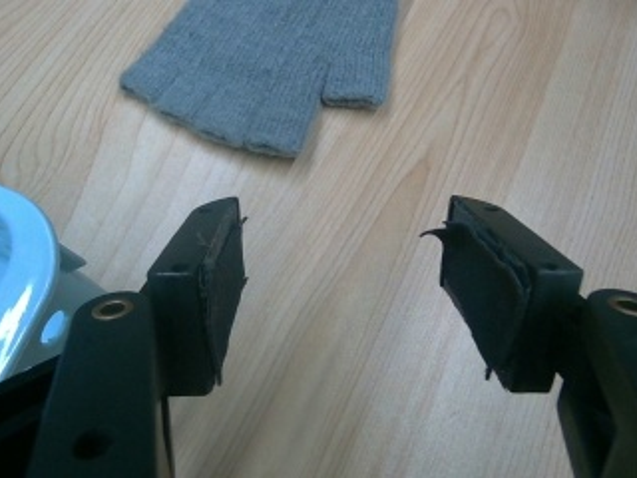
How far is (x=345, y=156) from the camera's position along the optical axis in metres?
0.193

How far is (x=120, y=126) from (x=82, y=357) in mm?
159

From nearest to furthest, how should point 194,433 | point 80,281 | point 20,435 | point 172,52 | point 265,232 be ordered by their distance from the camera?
point 20,435
point 80,281
point 194,433
point 265,232
point 172,52

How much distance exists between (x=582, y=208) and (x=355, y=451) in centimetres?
14.1

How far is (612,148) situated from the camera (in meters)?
0.201

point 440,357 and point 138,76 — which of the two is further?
point 138,76

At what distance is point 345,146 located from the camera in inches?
7.69

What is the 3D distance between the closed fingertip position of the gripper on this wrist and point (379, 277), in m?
0.066

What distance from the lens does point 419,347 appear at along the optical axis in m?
0.165

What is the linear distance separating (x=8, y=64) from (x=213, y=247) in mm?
194

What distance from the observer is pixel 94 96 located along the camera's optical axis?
199 mm

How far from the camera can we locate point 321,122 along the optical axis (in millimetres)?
199

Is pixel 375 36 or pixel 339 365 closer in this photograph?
pixel 339 365

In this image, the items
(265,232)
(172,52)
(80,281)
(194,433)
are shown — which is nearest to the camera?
(80,281)

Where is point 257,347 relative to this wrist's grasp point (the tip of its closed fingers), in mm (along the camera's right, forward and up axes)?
(-32, 51, -39)

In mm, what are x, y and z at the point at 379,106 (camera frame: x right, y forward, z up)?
(28, 202, 62)

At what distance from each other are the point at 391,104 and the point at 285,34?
6.1 cm

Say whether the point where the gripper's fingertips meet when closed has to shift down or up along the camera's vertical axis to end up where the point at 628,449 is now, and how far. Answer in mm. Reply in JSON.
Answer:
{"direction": "down", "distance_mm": 25}

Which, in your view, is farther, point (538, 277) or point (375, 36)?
point (375, 36)

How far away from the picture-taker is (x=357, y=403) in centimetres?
15.7

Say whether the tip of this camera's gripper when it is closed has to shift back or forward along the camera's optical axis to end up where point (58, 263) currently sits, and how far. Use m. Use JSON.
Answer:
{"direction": "back", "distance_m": 0.025}

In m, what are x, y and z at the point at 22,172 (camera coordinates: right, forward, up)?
(-0.127, 0.184, 0.029)

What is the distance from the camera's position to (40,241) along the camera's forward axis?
8.7cm

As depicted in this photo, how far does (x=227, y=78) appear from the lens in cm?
19.7

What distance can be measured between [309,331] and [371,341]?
0.94 inches

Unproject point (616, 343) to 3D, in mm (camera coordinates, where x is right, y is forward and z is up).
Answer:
(44, 63, -15)

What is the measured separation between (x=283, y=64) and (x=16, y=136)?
0.406 feet
